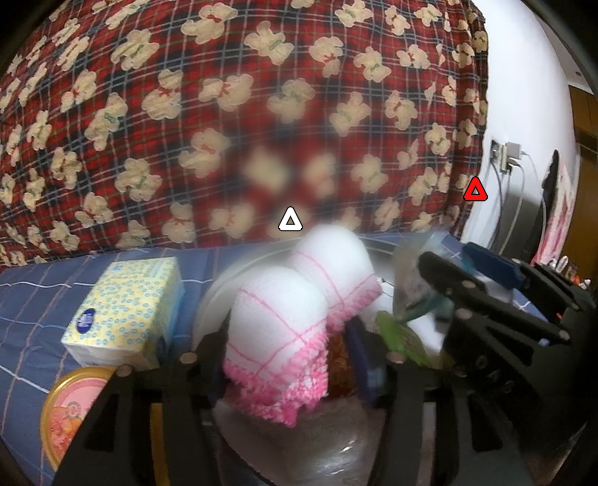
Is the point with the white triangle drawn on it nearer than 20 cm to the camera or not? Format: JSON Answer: {"estimate": false}
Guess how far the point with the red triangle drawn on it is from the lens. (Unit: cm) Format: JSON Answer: {"estimate_cm": 42.1}
